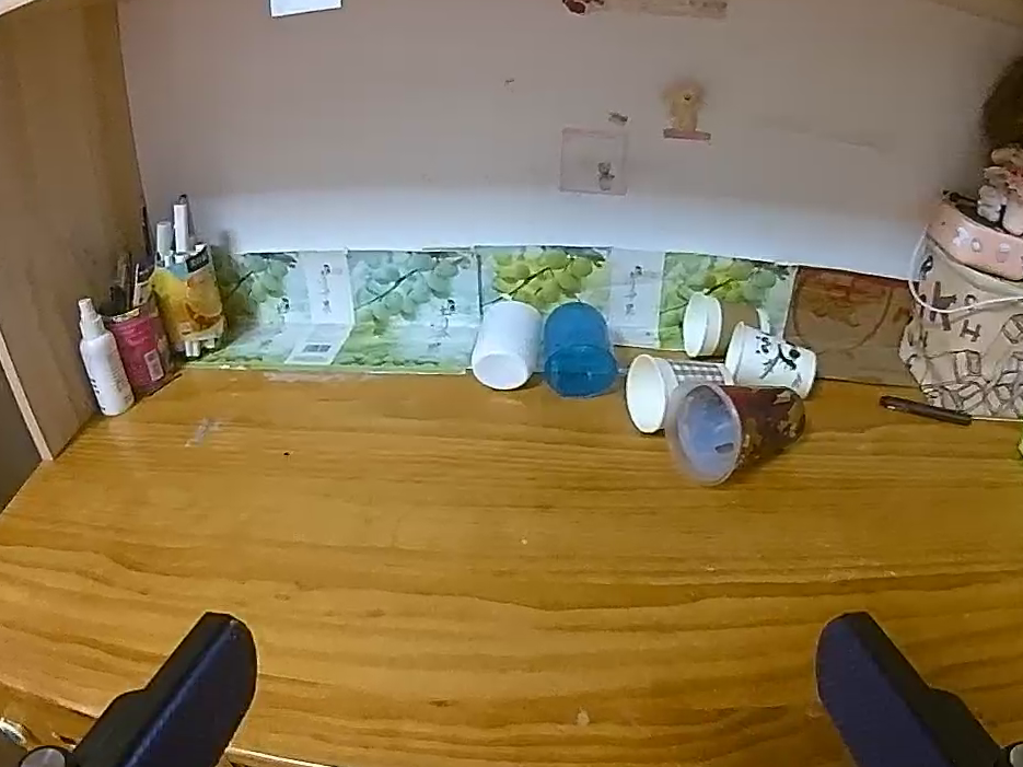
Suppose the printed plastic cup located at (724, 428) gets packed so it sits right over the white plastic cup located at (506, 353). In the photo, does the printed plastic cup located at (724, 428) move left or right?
left
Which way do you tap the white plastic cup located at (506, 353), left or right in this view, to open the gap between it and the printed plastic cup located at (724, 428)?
left
